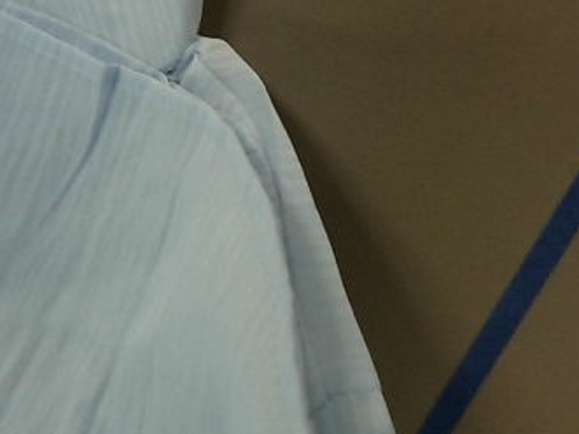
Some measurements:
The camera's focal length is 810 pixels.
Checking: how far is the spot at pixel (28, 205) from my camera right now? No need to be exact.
~29 cm
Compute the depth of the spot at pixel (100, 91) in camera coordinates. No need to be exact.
~29 cm
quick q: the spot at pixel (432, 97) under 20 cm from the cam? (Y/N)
N
